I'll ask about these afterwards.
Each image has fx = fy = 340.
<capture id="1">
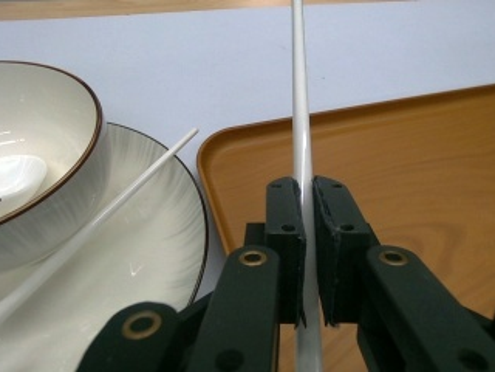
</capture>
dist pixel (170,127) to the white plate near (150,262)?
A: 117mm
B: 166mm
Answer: A
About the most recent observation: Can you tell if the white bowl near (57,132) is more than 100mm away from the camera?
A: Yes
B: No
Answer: A
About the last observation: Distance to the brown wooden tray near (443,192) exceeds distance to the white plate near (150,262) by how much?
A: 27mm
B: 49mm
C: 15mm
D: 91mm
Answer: B
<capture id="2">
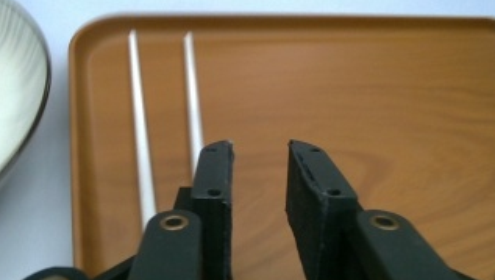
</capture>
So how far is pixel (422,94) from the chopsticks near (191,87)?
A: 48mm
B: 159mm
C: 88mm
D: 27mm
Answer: B
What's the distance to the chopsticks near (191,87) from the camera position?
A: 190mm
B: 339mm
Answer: A
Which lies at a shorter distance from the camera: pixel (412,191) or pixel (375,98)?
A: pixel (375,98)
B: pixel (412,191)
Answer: B
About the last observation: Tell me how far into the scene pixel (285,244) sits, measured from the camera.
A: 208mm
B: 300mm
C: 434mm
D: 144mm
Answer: D
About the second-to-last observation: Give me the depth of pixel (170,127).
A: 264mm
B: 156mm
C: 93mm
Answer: A
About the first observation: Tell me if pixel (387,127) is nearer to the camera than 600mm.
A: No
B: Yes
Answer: B
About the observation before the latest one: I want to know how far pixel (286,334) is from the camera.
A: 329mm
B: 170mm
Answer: B
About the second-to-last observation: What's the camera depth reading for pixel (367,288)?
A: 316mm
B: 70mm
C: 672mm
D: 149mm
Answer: B
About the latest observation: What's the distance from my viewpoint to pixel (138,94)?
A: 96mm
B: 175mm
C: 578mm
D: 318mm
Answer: B
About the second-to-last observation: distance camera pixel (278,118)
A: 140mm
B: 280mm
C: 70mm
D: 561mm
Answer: B
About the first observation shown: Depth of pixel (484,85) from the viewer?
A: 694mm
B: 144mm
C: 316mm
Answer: C
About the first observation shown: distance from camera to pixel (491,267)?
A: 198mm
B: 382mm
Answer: A
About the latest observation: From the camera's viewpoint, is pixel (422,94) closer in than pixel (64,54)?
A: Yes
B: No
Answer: B
